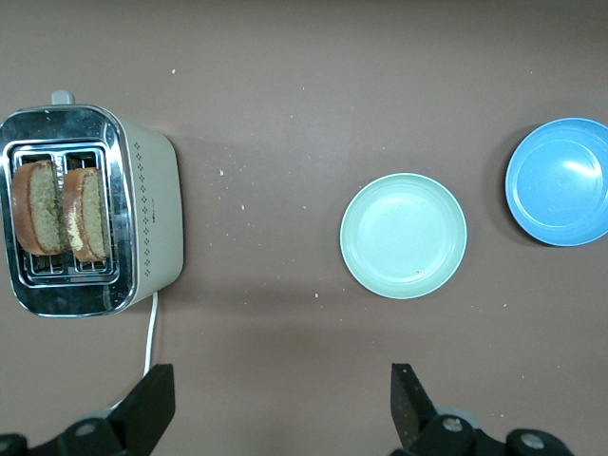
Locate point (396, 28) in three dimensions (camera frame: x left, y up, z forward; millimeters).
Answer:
(-140, 318, 572)

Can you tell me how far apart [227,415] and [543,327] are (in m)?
0.55

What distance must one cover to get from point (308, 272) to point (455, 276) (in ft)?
0.79

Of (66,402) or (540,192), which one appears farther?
(66,402)

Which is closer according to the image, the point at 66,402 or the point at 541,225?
the point at 541,225

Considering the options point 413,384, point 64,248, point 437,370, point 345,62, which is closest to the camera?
point 413,384

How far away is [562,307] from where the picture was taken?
0.60 metres

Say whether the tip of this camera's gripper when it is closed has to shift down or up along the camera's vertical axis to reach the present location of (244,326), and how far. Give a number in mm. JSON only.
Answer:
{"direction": "down", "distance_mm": 95}

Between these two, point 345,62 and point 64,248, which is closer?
point 64,248

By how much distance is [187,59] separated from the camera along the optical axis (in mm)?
579

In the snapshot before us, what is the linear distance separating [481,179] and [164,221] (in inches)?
19.24

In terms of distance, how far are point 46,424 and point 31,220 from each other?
18.00 inches

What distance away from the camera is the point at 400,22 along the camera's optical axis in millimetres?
571

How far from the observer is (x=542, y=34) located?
1.869ft

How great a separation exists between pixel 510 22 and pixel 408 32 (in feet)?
0.52

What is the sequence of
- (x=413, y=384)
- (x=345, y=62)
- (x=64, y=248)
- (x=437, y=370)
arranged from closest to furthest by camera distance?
(x=413, y=384), (x=64, y=248), (x=345, y=62), (x=437, y=370)

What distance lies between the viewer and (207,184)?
594 millimetres

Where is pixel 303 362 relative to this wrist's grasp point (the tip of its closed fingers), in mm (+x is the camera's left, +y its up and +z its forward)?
(-4, -157, 452)

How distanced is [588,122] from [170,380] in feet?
2.23

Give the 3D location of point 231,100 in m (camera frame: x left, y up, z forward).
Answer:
(0.121, 0.209, 0.583)

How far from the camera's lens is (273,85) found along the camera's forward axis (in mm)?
581

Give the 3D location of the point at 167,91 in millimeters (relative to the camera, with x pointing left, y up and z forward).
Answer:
(223, 224, 583)

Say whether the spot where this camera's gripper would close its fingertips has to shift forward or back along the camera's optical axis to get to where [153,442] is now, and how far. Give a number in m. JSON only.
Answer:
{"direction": "back", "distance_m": 0.036}

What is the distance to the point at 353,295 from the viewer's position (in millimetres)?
606

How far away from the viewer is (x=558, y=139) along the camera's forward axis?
57.2cm

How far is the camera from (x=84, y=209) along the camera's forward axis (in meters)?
0.38

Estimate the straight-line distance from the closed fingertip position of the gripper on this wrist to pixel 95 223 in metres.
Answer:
0.33
